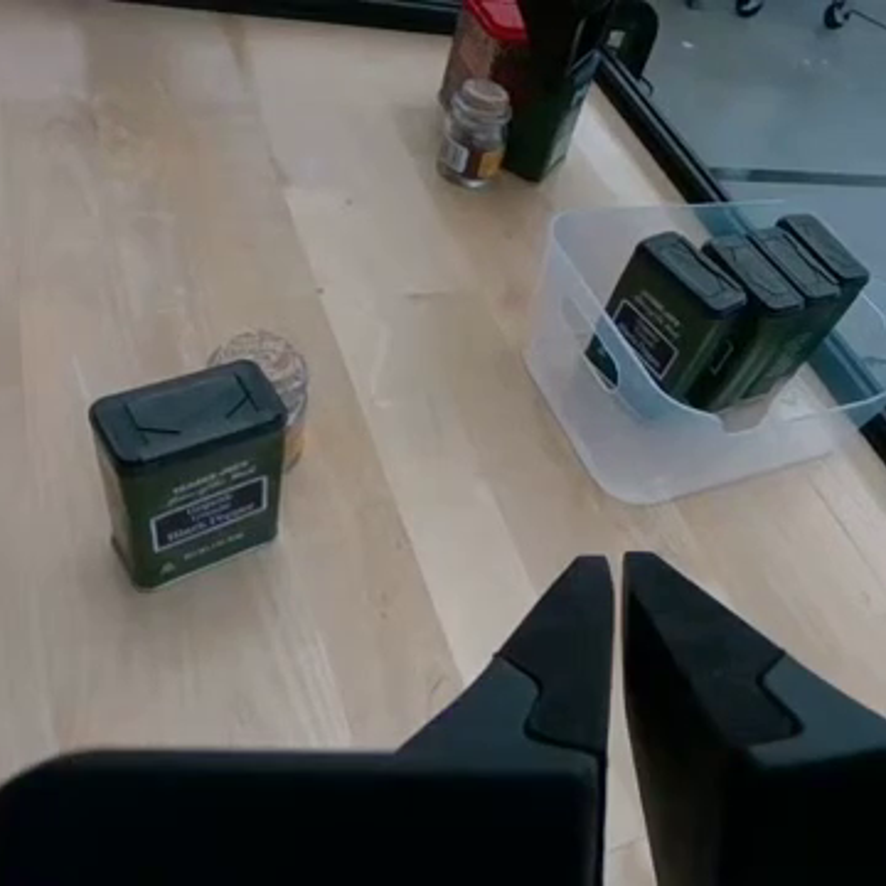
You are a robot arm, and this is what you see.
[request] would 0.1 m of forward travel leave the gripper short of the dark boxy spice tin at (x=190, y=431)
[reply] Yes.
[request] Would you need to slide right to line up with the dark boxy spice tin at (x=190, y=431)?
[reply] No.
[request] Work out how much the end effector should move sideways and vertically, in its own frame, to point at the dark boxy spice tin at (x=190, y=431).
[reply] 0.124 m left, 0.031 m down.
